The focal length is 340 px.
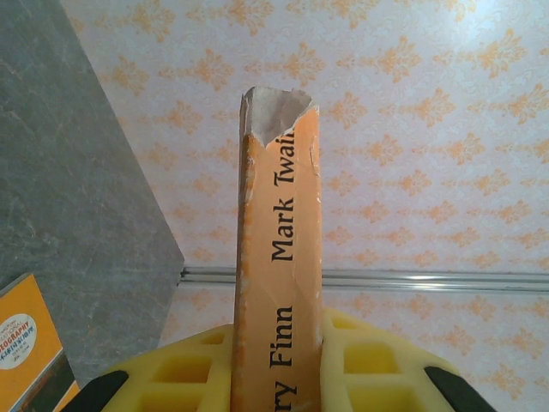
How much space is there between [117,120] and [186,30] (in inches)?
7.02

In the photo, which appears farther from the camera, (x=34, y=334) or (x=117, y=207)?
(x=117, y=207)

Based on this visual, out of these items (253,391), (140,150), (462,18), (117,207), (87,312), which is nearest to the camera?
(253,391)

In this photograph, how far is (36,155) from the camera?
1.185 feet

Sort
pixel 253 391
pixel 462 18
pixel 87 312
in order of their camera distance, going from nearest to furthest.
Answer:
pixel 253 391 < pixel 462 18 < pixel 87 312

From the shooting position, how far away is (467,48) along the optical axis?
16.31 inches

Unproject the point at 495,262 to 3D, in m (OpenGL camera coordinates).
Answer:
(0.477, -0.117, -0.709)

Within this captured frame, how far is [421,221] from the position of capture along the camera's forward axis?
644 millimetres

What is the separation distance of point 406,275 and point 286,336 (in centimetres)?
75.7

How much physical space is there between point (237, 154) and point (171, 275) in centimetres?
30.8

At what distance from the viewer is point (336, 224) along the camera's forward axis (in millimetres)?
670

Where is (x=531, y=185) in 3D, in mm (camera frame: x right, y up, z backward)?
(435, 35, -557)

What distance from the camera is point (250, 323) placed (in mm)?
67

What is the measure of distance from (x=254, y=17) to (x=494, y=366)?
73.3 cm

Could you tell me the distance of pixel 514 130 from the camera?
1.597ft

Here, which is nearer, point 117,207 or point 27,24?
point 27,24

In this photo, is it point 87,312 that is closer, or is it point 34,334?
point 34,334

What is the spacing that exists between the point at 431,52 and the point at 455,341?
551 mm

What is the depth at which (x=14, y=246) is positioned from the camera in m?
0.335

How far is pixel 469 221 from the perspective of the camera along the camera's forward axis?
632 millimetres

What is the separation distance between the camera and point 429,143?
517 mm

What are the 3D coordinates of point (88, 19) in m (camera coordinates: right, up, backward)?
(-0.230, 0.238, -0.423)

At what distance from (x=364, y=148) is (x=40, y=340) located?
492 mm
